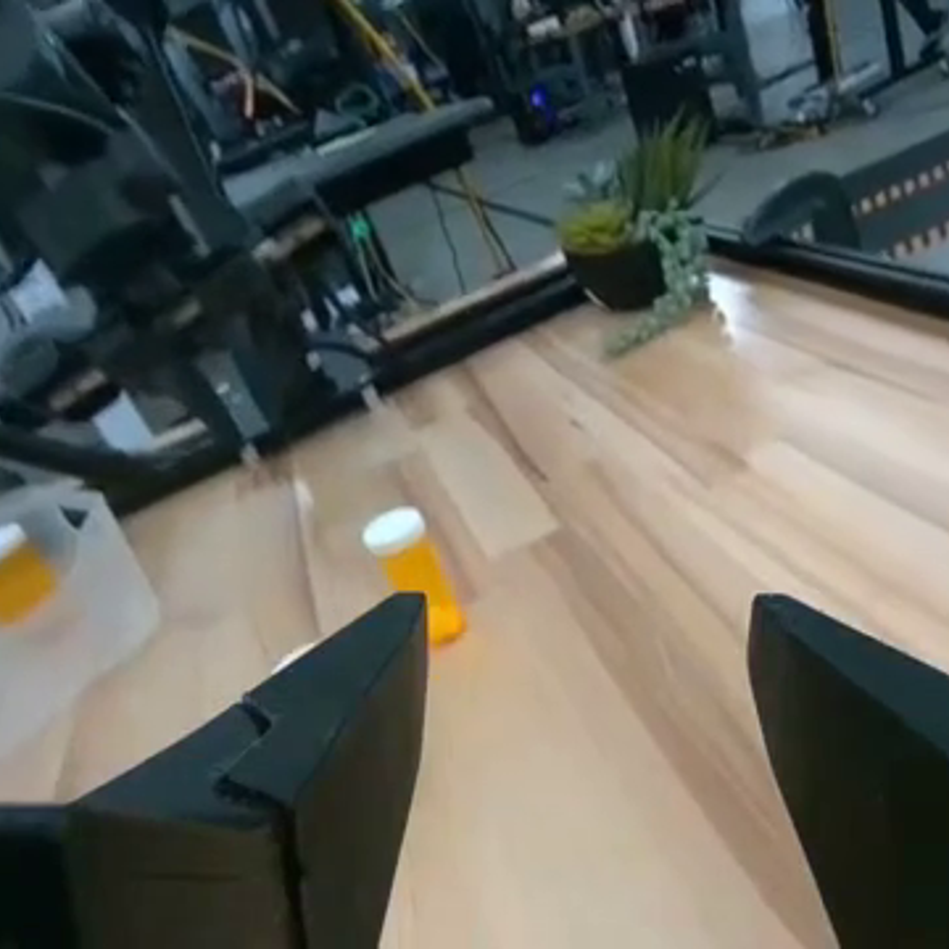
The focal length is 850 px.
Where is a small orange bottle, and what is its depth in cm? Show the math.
Location: (399, 541)
Endpoints: (385, 513), (449, 642)
Size in the image = √((449 − 385)² + (642 − 513)²) = 144 px
Physical size ≈ 6.7 cm
Distance from the camera = focal length × physical size / size in the image = 850 × 6.7 / 144 = 39.5 cm
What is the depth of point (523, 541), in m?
0.44
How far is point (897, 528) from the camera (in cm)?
34.6
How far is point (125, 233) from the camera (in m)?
0.39
